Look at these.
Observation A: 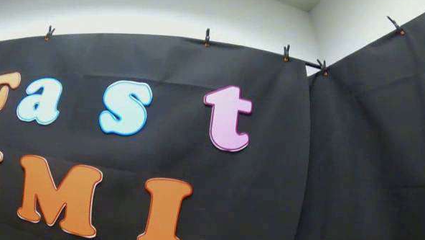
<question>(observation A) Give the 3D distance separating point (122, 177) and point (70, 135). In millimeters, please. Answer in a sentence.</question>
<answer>Between point (122, 177) and point (70, 135), the distance is 254 mm.</answer>
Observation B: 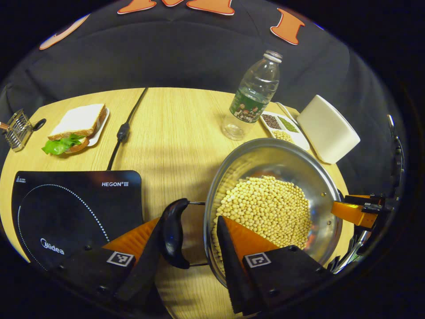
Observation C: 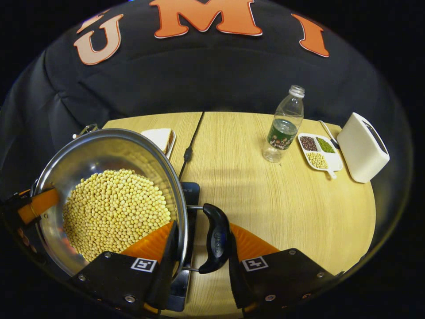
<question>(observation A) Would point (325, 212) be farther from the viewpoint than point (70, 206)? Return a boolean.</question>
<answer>True</answer>
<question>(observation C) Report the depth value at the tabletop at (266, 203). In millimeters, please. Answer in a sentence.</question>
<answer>The tabletop at (266, 203) lies at roughly 295 mm from the camera.</answer>
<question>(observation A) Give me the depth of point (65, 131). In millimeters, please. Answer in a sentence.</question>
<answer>The camera is separated from point (65, 131) by 710 mm.</answer>
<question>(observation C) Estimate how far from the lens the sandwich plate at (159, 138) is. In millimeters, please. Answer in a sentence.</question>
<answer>The camera sees the sandwich plate at (159, 138) at a depth of 404 mm.</answer>
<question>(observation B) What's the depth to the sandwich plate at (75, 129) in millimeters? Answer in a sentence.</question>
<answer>Relative to the camera, the sandwich plate at (75, 129) sits at a depth of 144 mm.</answer>
